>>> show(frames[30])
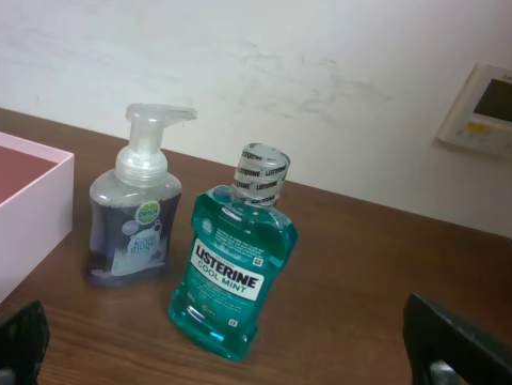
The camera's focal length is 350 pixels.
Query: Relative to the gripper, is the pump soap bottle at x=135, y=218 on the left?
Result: yes
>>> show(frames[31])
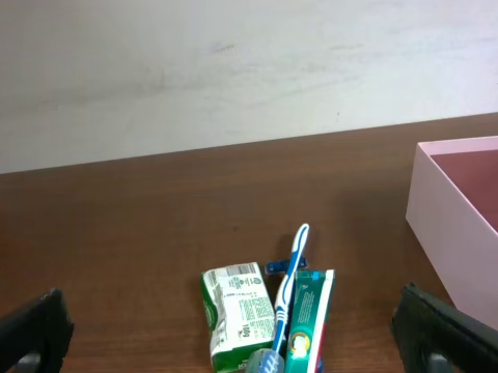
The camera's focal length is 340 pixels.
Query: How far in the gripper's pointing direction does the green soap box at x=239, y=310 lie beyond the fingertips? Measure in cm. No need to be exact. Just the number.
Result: 13
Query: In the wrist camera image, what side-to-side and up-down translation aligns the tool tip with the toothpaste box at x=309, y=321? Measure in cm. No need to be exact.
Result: right 6 / down 13
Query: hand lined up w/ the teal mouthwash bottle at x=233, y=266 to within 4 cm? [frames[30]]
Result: no
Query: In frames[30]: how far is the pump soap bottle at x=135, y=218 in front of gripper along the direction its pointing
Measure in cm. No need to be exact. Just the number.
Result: 18
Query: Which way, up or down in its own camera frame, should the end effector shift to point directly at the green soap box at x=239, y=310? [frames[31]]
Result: down
